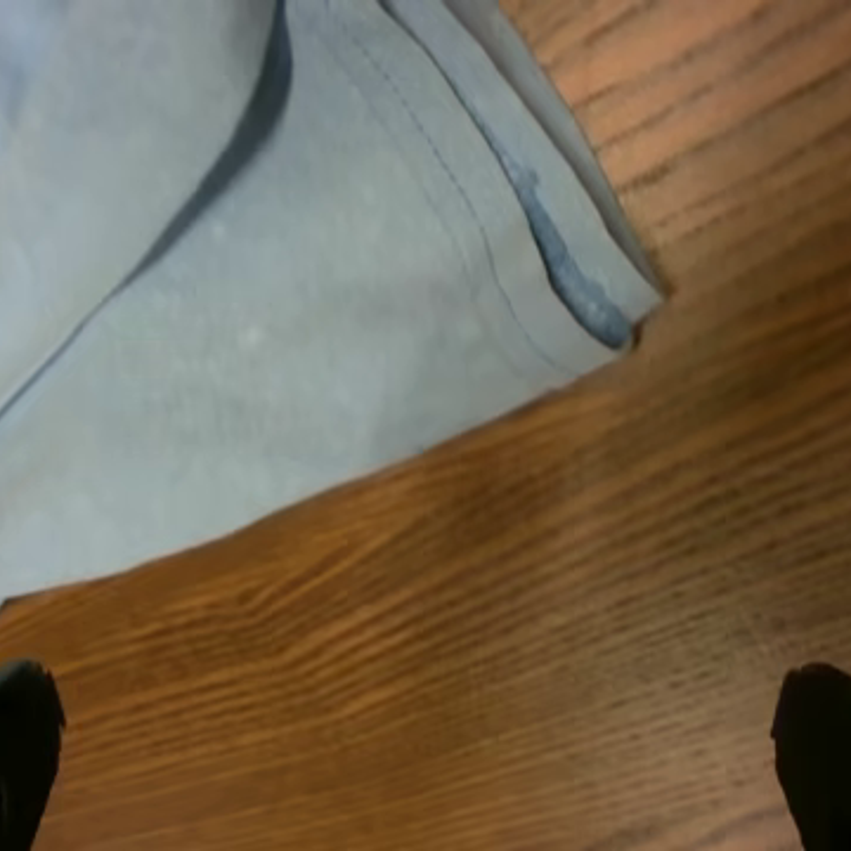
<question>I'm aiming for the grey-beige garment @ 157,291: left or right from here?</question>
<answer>left</answer>
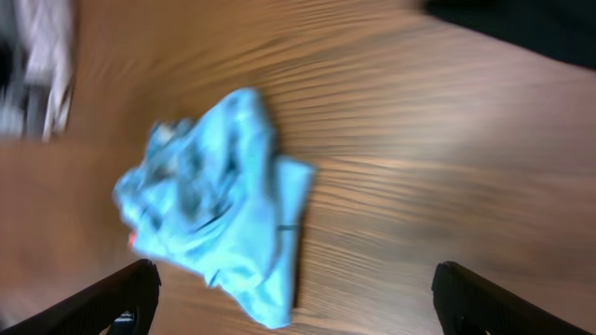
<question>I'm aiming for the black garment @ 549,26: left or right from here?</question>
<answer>right</answer>
